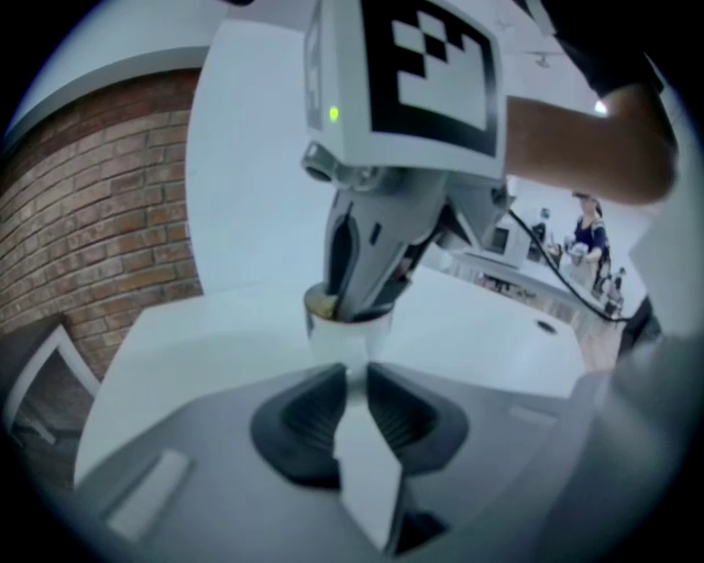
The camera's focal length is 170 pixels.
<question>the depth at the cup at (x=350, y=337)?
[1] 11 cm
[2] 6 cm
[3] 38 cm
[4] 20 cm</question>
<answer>[1] 11 cm</answer>
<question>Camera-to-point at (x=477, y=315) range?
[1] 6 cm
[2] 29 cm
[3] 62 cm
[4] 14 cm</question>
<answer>[2] 29 cm</answer>
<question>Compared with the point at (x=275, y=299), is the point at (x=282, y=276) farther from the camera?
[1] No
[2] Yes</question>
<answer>[2] Yes</answer>
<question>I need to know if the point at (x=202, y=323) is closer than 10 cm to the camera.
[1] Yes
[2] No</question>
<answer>[2] No</answer>
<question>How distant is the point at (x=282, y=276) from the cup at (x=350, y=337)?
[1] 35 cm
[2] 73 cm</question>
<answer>[1] 35 cm</answer>
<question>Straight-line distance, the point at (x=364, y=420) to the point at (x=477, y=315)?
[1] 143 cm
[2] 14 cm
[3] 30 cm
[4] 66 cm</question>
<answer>[3] 30 cm</answer>
